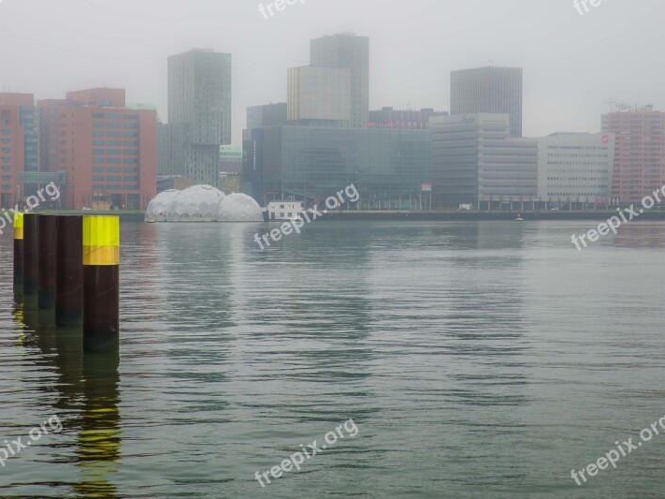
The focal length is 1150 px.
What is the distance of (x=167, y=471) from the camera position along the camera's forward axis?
47.8 ft

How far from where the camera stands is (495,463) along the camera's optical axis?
1509 centimetres

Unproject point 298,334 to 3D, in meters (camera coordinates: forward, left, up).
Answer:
(30.31, 0.89, -2.25)

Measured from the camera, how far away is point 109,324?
24.2 metres

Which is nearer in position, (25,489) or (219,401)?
(25,489)

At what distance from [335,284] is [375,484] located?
125ft

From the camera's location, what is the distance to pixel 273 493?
13.7 m

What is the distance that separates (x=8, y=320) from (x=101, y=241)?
1200 cm

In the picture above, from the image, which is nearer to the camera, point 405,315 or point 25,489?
point 25,489

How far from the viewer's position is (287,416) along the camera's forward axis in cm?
1819

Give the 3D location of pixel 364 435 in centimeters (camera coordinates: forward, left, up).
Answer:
(1672, -46, -271)

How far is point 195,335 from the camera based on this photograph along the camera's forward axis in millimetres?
30308

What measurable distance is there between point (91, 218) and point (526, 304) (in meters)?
21.5

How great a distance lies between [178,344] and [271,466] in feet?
44.6

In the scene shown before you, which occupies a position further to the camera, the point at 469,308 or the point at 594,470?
the point at 469,308

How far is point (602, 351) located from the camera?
87.3 feet

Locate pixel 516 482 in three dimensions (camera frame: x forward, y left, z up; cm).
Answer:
(1417, -227, -287)

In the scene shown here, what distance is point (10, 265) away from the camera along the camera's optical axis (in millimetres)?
68289

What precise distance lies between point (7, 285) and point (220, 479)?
37.7 meters

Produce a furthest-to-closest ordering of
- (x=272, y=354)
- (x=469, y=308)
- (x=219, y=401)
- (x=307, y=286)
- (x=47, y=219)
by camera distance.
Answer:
(x=307, y=286) → (x=469, y=308) → (x=47, y=219) → (x=272, y=354) → (x=219, y=401)

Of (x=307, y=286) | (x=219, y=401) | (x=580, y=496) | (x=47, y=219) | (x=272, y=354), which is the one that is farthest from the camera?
(x=307, y=286)

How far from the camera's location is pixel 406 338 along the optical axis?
29.4m

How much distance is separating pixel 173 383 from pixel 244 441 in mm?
5424
